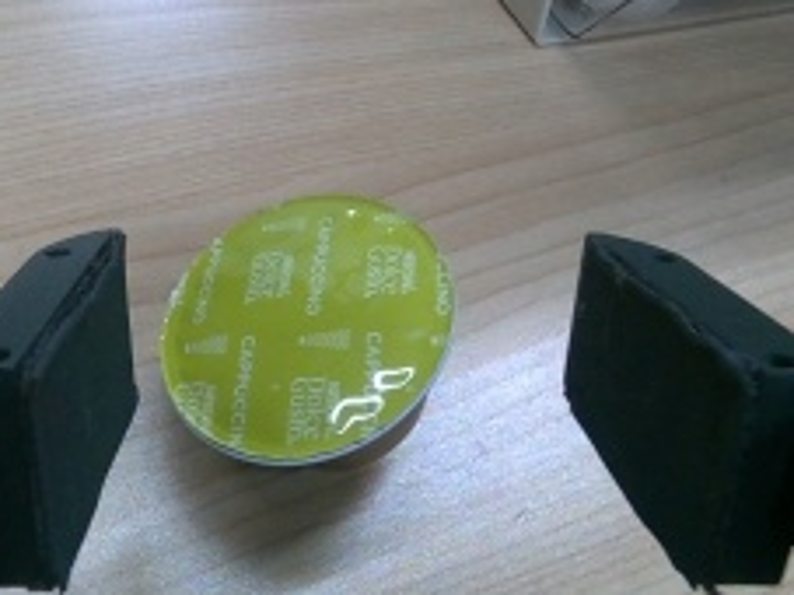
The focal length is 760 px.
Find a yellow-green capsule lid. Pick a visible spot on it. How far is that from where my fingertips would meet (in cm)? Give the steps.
Where the fingertips would meet: at (372, 311), depth ≈ 11.2 cm
Yellow-green capsule lid: at (313, 302), depth ≈ 12.4 cm
Forward = object depth - fingertip depth = 12.4 - 11.2 = 1.2 cm
Right of the fingertips ≈ -0.8 cm
Down from the fingertips ≈ -0.1 cm
Straight-line distance = √(forward² + right² + down²) = √(1.2² + (-0.8)² + (-0.1)²) = 1.4 cm
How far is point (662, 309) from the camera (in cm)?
8.6
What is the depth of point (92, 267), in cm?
9.6
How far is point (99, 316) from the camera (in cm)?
9.5
